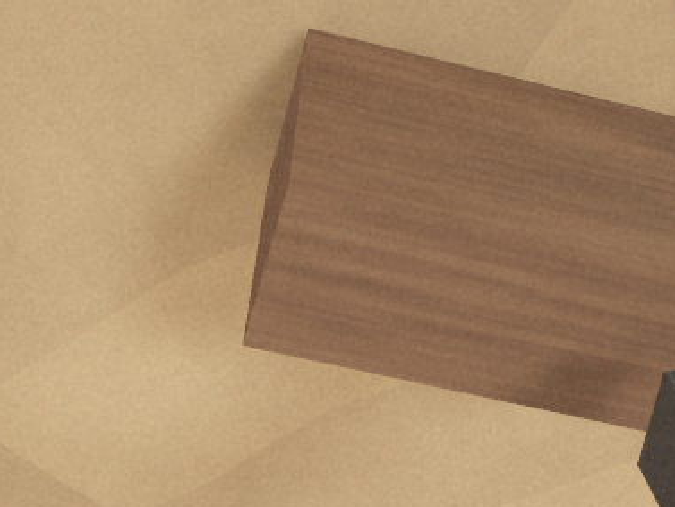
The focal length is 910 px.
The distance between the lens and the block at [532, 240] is 4.5 inches.
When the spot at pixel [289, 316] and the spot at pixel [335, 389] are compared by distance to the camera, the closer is the spot at pixel [289, 316].
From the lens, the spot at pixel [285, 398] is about 7.8 inches away.
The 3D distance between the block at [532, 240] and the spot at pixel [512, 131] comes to 0.9 inches.
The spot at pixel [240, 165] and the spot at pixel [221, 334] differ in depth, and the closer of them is the spot at pixel [240, 165].
